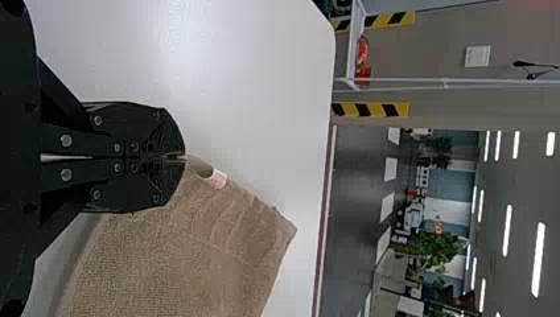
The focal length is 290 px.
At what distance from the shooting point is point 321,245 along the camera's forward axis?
3082 mm

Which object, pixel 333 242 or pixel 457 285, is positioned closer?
pixel 333 242

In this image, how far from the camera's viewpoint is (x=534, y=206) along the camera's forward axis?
528.5 centimetres

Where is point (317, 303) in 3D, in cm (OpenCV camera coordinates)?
(41.3, 161.0, 314.0)

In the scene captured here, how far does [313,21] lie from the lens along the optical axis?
485 mm

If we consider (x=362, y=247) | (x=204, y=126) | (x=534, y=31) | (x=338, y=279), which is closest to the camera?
(x=204, y=126)

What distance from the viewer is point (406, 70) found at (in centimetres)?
191.0

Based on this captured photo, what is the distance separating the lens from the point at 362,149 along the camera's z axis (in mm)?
4317

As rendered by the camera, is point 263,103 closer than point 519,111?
Yes

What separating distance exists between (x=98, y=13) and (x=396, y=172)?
8.561 m

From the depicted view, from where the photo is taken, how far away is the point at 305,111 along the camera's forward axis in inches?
19.37

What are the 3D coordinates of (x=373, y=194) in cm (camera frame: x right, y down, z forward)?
(173.5, 70.2, 533.8)

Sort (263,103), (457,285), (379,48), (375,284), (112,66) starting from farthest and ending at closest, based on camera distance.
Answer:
1. (457,285)
2. (375,284)
3. (379,48)
4. (263,103)
5. (112,66)

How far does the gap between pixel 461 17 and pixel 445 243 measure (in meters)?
8.051

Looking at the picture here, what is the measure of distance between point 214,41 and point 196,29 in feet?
0.083

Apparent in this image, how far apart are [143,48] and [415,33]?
6.781 ft

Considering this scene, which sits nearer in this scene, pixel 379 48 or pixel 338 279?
pixel 379 48

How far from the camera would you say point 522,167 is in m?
6.152

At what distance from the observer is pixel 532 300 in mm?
4898

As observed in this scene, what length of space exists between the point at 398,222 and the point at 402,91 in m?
7.844

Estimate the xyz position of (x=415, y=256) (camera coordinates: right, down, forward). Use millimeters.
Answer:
(3720, 2745, 7822)

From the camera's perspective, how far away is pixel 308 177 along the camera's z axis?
1.711ft

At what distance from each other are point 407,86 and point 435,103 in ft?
0.669
